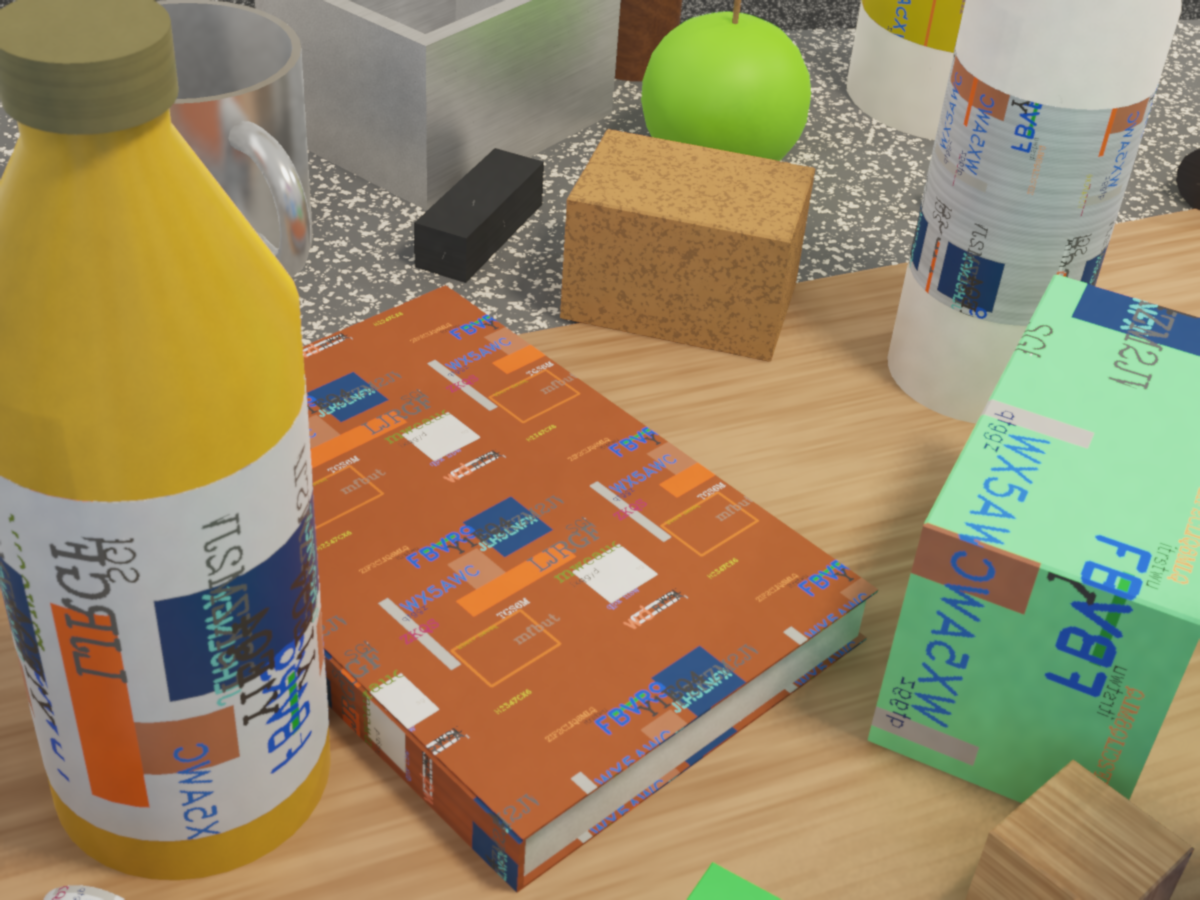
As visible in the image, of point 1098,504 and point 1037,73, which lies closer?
point 1098,504

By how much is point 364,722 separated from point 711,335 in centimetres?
20.4

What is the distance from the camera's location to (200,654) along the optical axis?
1.067ft

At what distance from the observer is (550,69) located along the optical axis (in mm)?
629

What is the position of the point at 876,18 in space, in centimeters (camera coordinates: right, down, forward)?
(11.7, -18.2, 67.0)

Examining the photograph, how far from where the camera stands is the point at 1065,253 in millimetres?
483

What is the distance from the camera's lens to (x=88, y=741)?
0.341 metres

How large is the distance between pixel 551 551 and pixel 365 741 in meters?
0.072

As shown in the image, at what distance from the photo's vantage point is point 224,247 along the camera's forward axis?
292 millimetres

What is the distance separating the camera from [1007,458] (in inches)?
15.21

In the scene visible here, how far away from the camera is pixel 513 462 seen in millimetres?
463

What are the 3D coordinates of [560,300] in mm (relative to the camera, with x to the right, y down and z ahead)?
(-14, -53, 566)

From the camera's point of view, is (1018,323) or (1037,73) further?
(1018,323)

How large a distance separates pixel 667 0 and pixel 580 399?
10.51 inches

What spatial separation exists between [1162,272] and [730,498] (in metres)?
0.245

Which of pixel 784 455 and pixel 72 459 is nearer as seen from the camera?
pixel 72 459

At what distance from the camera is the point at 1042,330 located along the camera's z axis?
1.412 ft

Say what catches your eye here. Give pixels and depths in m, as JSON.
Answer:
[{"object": "box", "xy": [685, 243], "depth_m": 0.523}, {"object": "block", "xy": [478, 215], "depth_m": 0.571}]
